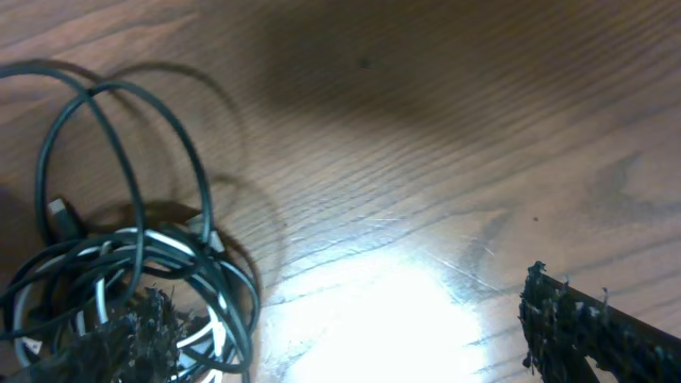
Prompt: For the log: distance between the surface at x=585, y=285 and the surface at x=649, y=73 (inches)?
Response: 4.9 in

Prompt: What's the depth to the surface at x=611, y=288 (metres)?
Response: 0.203 m

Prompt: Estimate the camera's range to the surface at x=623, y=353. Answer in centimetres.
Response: 6.0 cm

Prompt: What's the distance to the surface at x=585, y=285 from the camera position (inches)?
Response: 8.0 in

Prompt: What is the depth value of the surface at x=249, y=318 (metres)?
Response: 0.213 m

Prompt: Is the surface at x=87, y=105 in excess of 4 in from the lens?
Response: Yes

